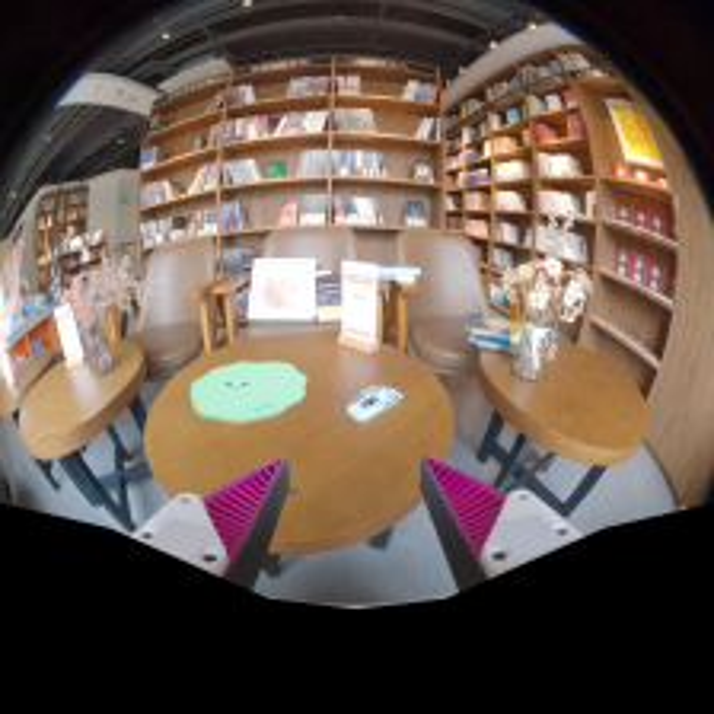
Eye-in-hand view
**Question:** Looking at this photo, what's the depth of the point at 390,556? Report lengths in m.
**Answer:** 0.640 meters

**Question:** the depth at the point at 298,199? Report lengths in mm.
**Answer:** 2062 millimeters

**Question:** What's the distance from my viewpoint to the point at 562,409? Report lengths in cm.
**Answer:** 47.0 centimeters

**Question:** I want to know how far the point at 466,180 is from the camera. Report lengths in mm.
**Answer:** 3128 millimeters

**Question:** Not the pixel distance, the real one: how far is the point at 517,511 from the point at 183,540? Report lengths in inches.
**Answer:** 4.9 inches

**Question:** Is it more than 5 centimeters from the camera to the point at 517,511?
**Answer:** Yes

